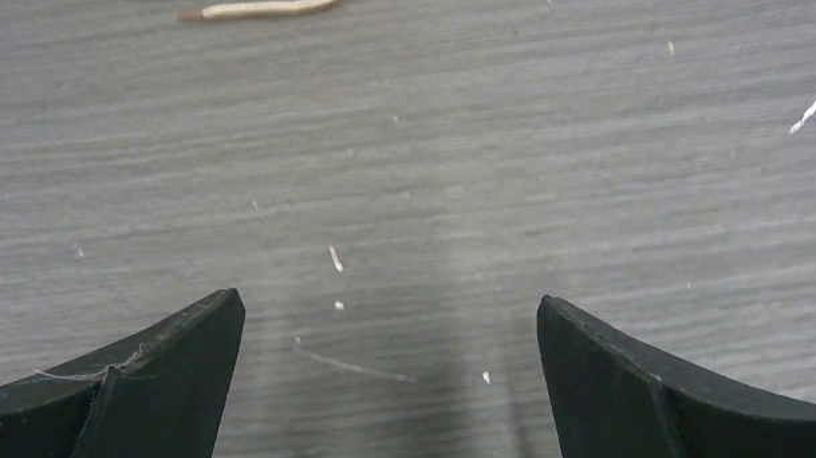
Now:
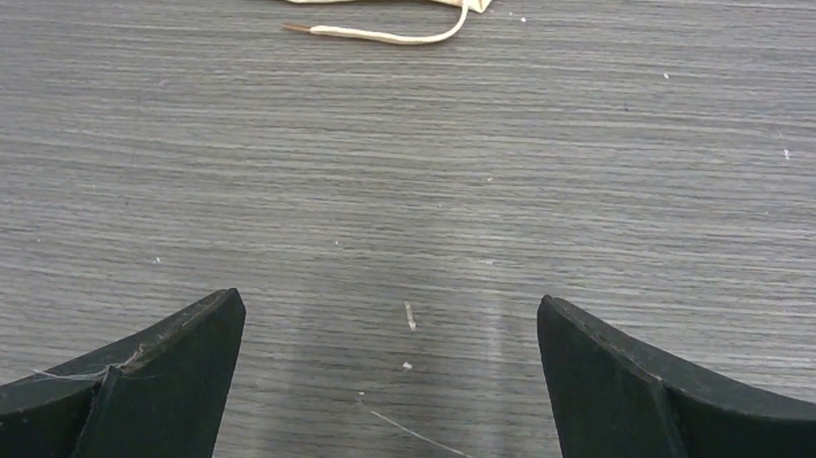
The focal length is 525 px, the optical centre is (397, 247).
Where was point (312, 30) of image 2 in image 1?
[206, 13]
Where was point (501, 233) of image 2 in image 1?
[413, 165]
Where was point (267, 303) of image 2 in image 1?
[194, 273]
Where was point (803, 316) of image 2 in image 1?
[710, 187]
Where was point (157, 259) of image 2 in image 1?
[79, 253]
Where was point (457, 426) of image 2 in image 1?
[396, 352]
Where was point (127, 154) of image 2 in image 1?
[38, 161]
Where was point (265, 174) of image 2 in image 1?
[177, 154]
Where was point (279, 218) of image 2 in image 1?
[196, 192]
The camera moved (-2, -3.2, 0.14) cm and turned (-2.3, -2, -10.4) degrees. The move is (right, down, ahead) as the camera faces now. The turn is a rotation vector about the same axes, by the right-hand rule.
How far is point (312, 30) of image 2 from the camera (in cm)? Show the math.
Same point in image 1: (206, 13)
Lens distortion: small
Corrected for the turn = (206, 13) rotated by (2.3, 2, 10.4) degrees = (270, -40)
Disparity in y = -40 − 30 = -70 px
Pixels from centre = -40 − 247 = -287 px
Depth = (focal length × move down − pixels from centre × move ahead) / disparity = (525 × (-3.2) − (-287) × 0.14) / (-70) = (-1680 − (-40.18)) / (-70) = -1639.82 / (-70) = 23.4 cm
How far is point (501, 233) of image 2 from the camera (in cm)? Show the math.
Same point in image 1: (413, 165)
Lens distortion: small
Corrected for the turn = (413, 165) rotated by (2.3, 2, 10.4) degrees = (448, 149)
Disparity in y = 149 − 233 = -84 px
Pixels from centre = 149 − 247 = -98 px
Depth = (focal length × move down − pixels from centre × move ahead) / disparity = (525 × (-3.2) − (-98) × 0.14) / (-84) = (-1680 − (-13.72)) / (-84) = -1666.28 / (-84) = 19.8 cm
